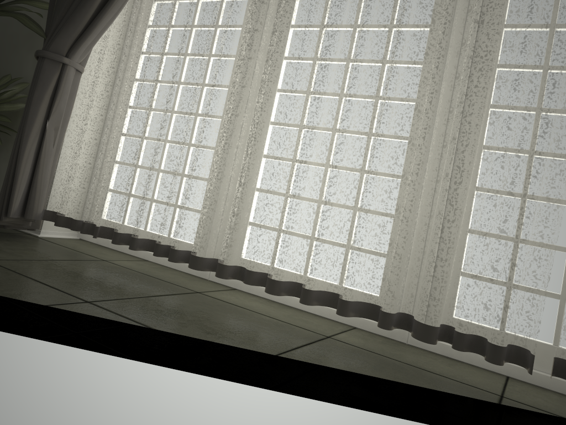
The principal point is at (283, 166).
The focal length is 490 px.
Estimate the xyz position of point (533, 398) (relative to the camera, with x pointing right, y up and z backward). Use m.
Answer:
(0.80, -0.74, -1.55)

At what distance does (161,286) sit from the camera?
204 cm

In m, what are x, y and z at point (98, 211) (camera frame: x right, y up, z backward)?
(-0.93, -0.23, -2.45)

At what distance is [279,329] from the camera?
1.75 metres

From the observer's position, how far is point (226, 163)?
2.09 meters

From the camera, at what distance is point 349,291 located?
1.73 m

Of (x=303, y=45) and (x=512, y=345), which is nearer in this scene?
(x=512, y=345)

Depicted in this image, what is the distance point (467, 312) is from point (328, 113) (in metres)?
0.89

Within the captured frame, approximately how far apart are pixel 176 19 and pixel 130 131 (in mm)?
600

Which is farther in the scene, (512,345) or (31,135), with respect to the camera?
(31,135)

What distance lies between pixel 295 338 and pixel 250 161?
0.72m

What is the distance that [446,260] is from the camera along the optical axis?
1.59 m

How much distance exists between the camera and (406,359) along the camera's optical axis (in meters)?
1.69

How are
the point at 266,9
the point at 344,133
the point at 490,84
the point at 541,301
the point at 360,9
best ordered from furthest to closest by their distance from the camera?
1. the point at 266,9
2. the point at 360,9
3. the point at 344,133
4. the point at 490,84
5. the point at 541,301

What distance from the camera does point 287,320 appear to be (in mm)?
1909

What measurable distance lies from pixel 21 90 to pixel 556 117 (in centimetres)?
278

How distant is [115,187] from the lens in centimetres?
241

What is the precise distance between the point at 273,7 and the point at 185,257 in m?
1.18

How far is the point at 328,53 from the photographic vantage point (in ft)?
6.32

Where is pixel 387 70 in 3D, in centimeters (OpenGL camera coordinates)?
(41, 37, -190)

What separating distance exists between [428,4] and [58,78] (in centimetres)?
180

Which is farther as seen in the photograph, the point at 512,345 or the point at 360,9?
the point at 360,9

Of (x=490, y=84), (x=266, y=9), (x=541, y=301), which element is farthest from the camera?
(x=266, y=9)
